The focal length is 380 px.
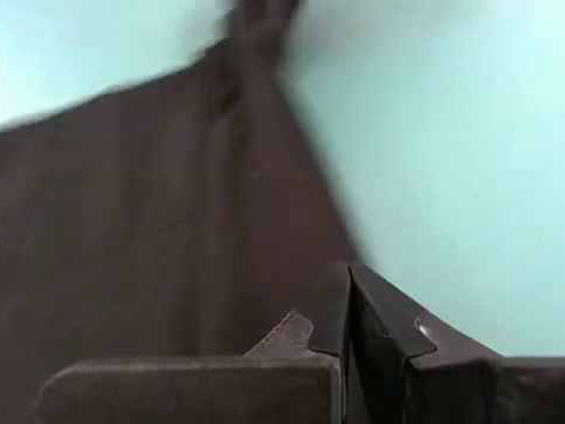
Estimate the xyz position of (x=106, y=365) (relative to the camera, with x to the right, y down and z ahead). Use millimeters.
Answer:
(-17, 14, 37)

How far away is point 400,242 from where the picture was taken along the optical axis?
17.4cm

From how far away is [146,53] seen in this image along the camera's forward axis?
0.954 feet

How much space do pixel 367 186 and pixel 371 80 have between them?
8.4 cm

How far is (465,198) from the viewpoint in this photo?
0.181m

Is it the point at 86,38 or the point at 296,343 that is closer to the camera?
the point at 296,343

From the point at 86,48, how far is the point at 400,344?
13.15 inches

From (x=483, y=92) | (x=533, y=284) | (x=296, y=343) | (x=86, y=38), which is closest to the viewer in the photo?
(x=296, y=343)

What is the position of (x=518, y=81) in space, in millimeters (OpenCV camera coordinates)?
(140, -78, 216)

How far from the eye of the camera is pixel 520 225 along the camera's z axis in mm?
167

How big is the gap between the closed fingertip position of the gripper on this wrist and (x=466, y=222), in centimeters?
9.6

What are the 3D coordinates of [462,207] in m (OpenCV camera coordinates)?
(0.087, -0.002, 0.178)

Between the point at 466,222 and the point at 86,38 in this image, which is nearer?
the point at 466,222

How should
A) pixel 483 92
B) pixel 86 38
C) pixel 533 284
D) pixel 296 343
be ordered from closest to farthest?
pixel 296 343 < pixel 533 284 < pixel 483 92 < pixel 86 38

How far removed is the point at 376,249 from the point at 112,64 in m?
0.241

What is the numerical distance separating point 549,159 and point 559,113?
35mm

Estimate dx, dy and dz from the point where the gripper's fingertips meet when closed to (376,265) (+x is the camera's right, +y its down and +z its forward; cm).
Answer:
(2.4, 0.4, 6.2)

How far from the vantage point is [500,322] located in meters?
0.146

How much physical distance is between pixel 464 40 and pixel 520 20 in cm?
4.2

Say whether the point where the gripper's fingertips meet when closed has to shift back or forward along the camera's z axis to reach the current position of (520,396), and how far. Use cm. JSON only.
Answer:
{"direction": "back", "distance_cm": 7.4}

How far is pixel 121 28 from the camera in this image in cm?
31.4

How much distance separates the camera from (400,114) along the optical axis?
0.719ft

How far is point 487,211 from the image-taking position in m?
0.174

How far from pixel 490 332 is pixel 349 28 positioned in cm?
22.2

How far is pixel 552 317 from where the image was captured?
0.143 meters

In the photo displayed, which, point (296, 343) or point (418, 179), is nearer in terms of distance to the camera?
point (296, 343)

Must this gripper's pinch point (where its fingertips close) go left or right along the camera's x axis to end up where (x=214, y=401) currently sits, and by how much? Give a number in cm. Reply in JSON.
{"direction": "left", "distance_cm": 2.5}
